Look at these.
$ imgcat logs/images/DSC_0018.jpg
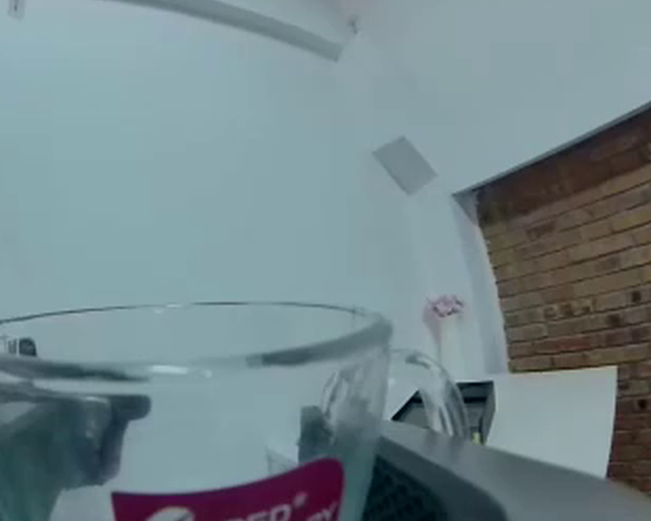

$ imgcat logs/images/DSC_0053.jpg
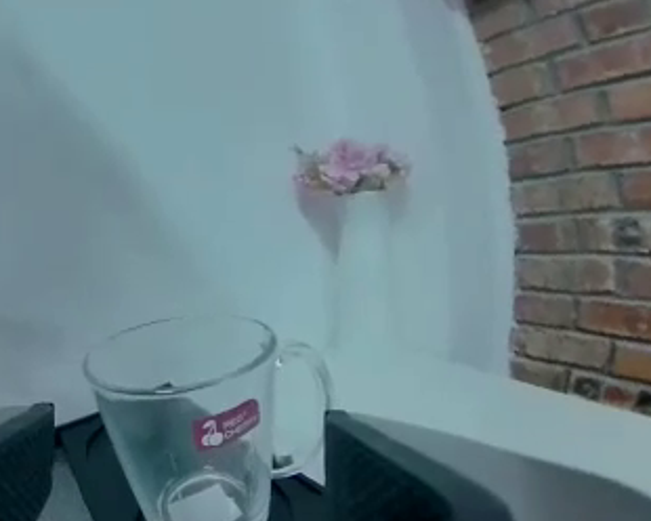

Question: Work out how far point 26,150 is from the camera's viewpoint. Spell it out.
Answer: Twenty-two centimetres.

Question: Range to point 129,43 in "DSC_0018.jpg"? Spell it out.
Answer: Sixty-one centimetres.

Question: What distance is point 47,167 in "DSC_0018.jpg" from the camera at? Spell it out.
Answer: Forty-three centimetres.

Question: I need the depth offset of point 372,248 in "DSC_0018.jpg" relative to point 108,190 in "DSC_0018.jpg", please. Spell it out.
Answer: Fifty-three centimetres.

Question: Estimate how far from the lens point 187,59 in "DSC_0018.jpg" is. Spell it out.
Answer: Seventy-three centimetres.

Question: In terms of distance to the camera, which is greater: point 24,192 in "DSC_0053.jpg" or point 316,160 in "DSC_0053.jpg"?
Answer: Point 316,160 in "DSC_0053.jpg".

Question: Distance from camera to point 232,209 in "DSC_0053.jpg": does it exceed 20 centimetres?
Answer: Yes.

